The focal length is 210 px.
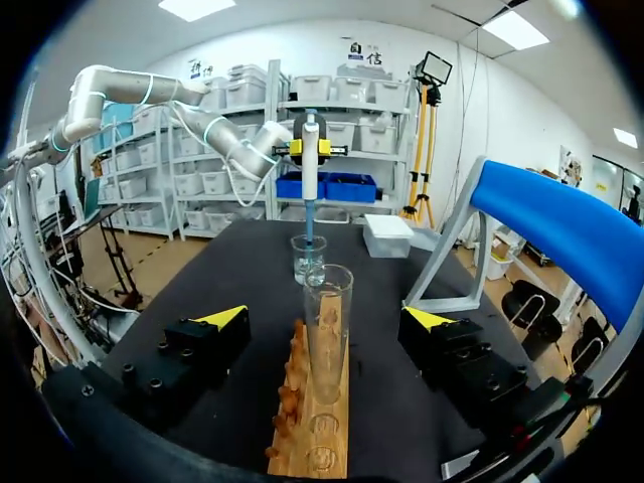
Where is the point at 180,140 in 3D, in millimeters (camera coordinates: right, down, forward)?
(-1521, -989, 1666)

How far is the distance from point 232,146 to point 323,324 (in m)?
0.584

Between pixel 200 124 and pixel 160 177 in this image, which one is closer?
pixel 200 124

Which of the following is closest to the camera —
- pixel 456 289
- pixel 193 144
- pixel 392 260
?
pixel 456 289

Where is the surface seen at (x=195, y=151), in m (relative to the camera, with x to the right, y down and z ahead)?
(-1.318, -0.844, 1.725)

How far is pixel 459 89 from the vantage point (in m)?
1.669

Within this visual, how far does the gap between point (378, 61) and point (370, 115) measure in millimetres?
723

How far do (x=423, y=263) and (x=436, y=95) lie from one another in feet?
5.485

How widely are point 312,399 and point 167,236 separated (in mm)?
2868

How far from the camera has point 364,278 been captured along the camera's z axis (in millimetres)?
429

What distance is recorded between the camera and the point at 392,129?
1459 millimetres

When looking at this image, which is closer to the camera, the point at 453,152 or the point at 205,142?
the point at 205,142

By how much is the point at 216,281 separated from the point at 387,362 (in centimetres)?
34.9

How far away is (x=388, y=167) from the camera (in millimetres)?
2141

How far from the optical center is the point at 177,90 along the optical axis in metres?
0.416

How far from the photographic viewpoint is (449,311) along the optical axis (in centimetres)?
32.4

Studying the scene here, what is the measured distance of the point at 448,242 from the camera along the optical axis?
272 mm

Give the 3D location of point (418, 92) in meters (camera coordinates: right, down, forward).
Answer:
(0.773, -1.208, 1.371)

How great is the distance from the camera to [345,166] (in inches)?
86.32

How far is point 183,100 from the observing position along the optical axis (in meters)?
0.464

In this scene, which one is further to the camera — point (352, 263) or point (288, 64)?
point (288, 64)

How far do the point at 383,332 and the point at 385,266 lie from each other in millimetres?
198

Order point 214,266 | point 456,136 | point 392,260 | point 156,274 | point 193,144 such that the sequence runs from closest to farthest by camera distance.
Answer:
point 214,266 → point 392,260 → point 156,274 → point 193,144 → point 456,136
